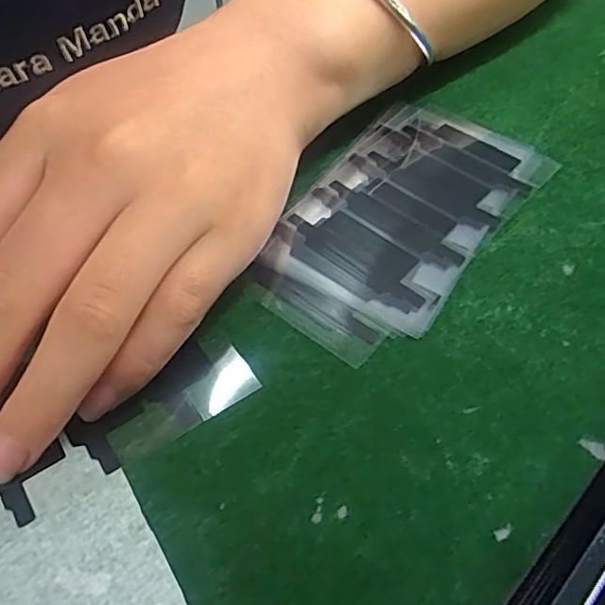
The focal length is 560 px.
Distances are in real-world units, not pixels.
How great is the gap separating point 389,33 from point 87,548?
17.5cm

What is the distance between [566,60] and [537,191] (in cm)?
8.8

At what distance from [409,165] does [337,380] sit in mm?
91

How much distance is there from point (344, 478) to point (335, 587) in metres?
0.023

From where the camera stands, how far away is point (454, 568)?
12.5 centimetres

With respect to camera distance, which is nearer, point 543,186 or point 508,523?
point 508,523

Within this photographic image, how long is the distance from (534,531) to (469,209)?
9.9 cm

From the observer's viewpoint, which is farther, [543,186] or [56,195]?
[543,186]

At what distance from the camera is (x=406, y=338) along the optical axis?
0.158 metres

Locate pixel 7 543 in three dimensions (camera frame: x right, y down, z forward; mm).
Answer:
(-66, 54, 125)

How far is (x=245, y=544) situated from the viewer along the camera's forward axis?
0.127 metres

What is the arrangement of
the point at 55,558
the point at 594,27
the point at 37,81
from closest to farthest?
the point at 55,558 < the point at 37,81 < the point at 594,27

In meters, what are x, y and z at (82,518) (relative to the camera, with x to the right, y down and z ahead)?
(-0.050, 0.049, 0.129)

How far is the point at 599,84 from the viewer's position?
0.754 feet

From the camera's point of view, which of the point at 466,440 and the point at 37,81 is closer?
the point at 466,440

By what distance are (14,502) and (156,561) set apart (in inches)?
1.46

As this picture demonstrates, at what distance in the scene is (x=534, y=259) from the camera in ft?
0.577

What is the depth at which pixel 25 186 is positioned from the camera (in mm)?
132

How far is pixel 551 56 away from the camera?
242 millimetres

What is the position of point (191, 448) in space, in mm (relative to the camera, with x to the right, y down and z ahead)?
(-28, 36, 139)

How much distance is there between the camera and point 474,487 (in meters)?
0.135

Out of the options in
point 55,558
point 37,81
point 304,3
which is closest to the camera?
point 55,558

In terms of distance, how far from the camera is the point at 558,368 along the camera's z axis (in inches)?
6.09
